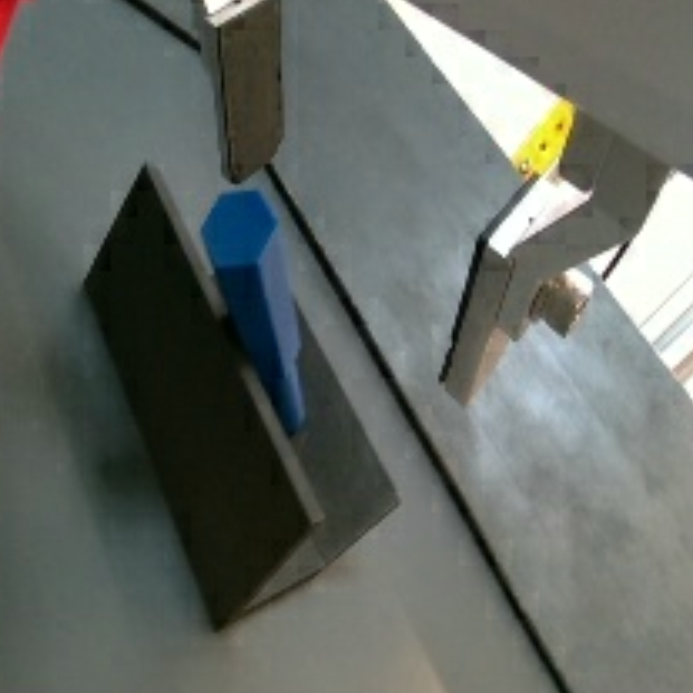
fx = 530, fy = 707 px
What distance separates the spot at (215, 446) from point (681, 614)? 34 centimeters
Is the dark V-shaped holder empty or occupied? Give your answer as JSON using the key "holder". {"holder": "occupied"}
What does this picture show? Two gripper fingers are near a blue six-sided piece resting in a dark angled holder on a grey surface crossed by a black line.
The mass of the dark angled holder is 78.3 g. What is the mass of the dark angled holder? 78.3 g
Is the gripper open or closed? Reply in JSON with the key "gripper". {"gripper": "open"}
